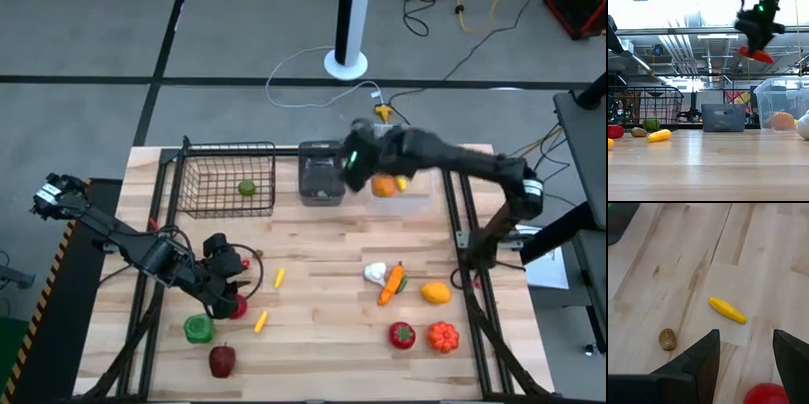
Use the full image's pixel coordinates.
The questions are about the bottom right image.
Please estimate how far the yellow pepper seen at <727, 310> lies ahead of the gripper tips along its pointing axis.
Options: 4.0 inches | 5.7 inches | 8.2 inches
5.7 inches
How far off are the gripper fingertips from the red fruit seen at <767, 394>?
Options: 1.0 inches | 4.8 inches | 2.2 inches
4.8 inches
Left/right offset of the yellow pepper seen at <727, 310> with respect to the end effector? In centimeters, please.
Left by 1.5 centimeters.
